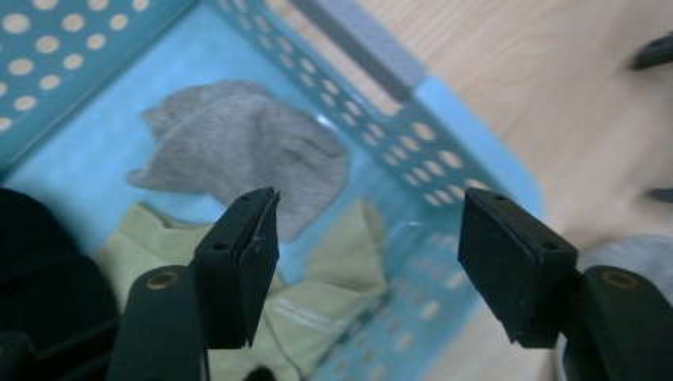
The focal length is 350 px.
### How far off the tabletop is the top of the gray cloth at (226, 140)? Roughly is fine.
Its top is 36 millimetres up.

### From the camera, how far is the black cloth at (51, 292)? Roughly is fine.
About 155 millimetres.

